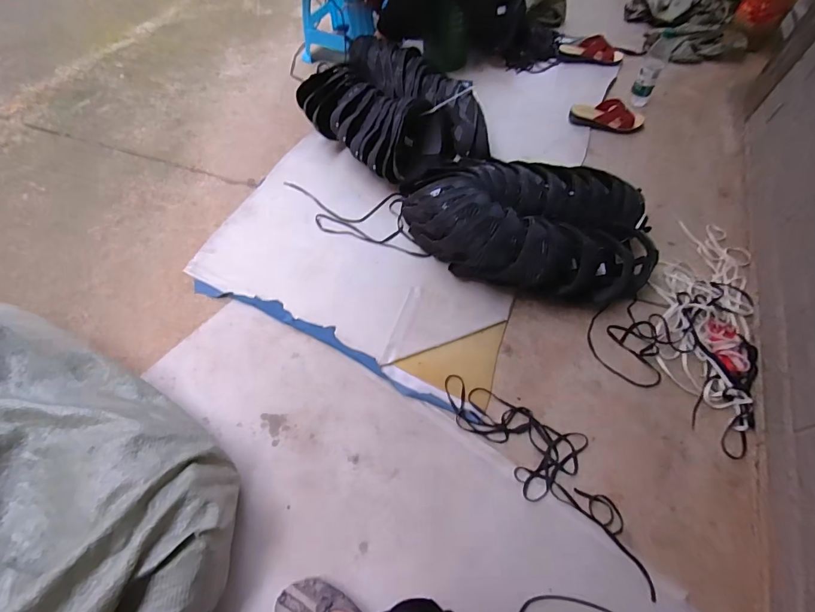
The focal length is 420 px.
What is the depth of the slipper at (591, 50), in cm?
150.7
